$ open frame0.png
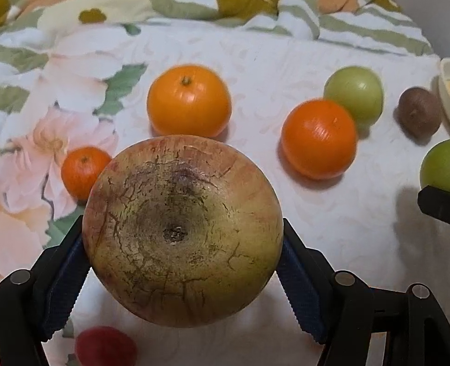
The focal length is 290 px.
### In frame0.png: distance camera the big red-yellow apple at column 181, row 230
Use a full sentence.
The distance between the camera and the big red-yellow apple at column 181, row 230 comes out to 83 mm.

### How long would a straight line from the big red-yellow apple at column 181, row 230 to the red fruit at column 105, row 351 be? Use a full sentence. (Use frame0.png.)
Taking depth into account, the big red-yellow apple at column 181, row 230 and the red fruit at column 105, row 351 are 91 mm apart.

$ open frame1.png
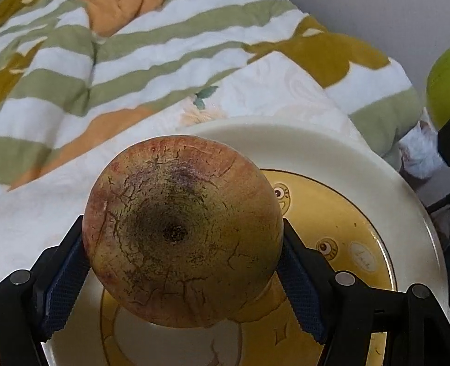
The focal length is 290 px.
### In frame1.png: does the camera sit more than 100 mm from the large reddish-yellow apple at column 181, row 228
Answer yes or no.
no

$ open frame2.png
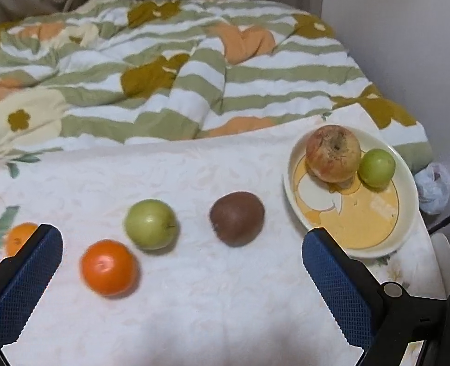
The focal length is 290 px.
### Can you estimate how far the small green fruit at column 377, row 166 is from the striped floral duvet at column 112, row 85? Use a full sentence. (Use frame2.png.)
The distance separating the striped floral duvet at column 112, row 85 and the small green fruit at column 377, row 166 is roughly 654 mm.

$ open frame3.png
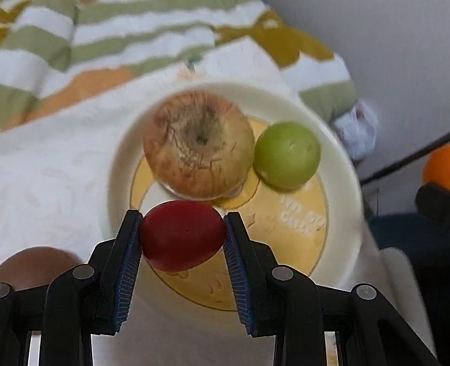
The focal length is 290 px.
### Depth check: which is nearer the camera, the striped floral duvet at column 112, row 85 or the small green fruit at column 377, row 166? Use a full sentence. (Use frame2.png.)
Measured from the camera, the closer of the striped floral duvet at column 112, row 85 and the small green fruit at column 377, row 166 is the small green fruit.

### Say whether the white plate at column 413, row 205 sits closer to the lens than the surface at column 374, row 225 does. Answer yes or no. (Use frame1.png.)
yes

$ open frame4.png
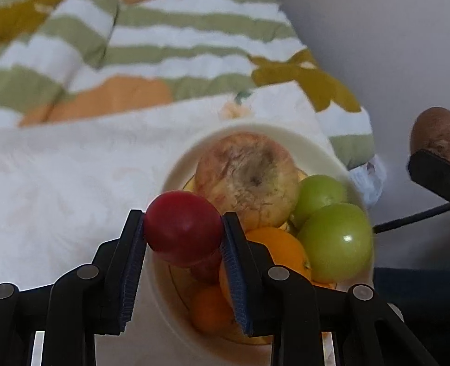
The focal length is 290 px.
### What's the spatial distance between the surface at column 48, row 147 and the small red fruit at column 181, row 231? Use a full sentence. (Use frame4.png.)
The straight-line distance between the surface at column 48, row 147 and the small red fruit at column 181, row 231 is 160 mm.

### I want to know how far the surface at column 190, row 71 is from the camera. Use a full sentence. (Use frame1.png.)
The scene depth at the surface at column 190, row 71 is 410 mm.

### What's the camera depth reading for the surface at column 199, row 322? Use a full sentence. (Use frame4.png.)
The camera sees the surface at column 199, row 322 at a depth of 164 mm.

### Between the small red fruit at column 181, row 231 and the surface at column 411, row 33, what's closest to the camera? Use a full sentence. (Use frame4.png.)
Of the small red fruit at column 181, row 231 and the surface at column 411, row 33, the lower depth value goes to the small red fruit at column 181, row 231.

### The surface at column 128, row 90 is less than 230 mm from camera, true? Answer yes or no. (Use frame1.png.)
no

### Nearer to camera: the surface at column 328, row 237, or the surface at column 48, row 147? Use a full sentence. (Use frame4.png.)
When the surface at column 328, row 237 and the surface at column 48, row 147 are compared by distance to the camera, the closer is the surface at column 328, row 237.

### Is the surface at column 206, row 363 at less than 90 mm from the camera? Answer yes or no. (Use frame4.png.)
no

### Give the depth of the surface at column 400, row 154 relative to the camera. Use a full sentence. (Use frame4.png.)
Measured from the camera, the surface at column 400, row 154 is 654 mm away.

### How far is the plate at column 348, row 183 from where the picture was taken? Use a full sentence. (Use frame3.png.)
The z-distance from the camera to the plate at column 348, row 183 is 228 mm.

